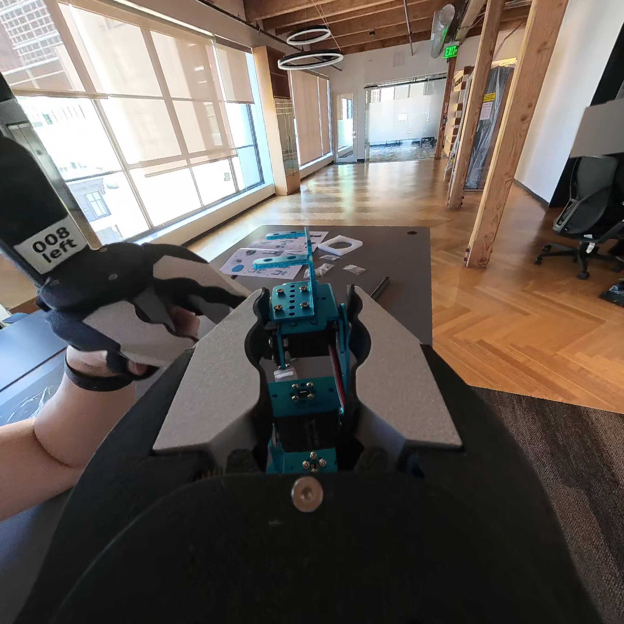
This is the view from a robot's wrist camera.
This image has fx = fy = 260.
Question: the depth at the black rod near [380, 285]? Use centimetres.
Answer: 69.0 centimetres or so.

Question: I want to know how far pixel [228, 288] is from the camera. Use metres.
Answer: The camera is 0.172 metres from pixel [228, 288].

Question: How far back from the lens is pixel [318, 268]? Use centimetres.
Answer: Maybe 83.5 centimetres.

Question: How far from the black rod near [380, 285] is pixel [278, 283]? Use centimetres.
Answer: roughly 29.3 centimetres

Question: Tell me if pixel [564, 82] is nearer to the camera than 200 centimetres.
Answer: no

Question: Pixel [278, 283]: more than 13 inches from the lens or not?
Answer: yes

